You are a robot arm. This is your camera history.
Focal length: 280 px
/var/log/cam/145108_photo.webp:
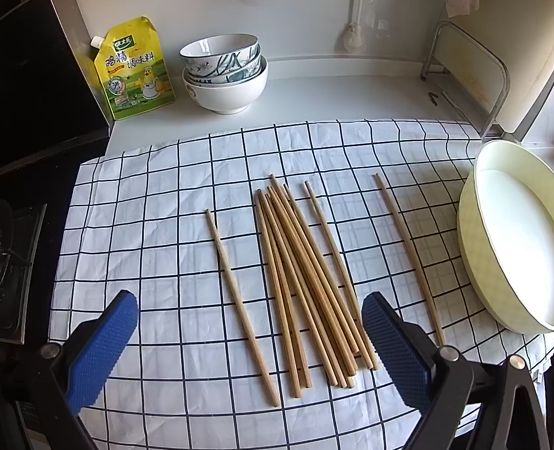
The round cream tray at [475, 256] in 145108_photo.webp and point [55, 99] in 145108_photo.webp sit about 66.3 cm from each other.
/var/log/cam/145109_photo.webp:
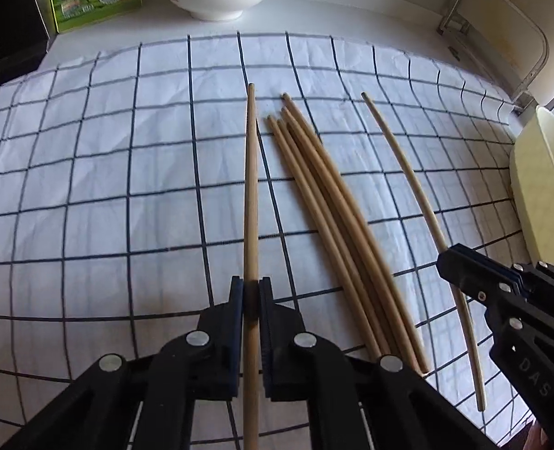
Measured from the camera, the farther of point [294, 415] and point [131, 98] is point [131, 98].
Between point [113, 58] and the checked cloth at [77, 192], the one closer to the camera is the checked cloth at [77, 192].
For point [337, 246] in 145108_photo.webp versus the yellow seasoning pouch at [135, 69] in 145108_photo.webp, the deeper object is the yellow seasoning pouch at [135, 69] in 145108_photo.webp.
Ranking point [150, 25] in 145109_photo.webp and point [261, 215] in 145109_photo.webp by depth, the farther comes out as point [150, 25] in 145109_photo.webp.
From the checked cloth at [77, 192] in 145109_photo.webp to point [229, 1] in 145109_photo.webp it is 24.3 cm.
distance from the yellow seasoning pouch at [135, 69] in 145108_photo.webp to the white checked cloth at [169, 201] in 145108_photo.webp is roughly 26.9 cm
